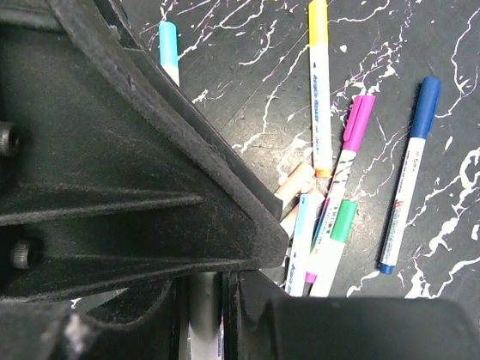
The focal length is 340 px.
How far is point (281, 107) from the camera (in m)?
0.247
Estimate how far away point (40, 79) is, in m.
0.069
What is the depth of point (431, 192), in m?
0.246
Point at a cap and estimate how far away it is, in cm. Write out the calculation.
Pixel: (348, 210)
Endpoints: (337, 240), (350, 201)
Size in pixels = √((350 − 337)² + (240 − 201)²) = 41 px
Actual size ≈ 2.9 cm
Distance = focal length × actual size / size in pixels = 340 × 2.9 / 41 = 24.0 cm
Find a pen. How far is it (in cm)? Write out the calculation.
Pixel: (429, 94)
Endpoints: (386, 273), (433, 77)
Size in pixels = √((433 − 386)² + (273 − 77)²) = 202 px
Actual size ≈ 13.9 cm
Distance = focal length × actual size / size in pixels = 340 × 13.9 / 202 = 23.4 cm
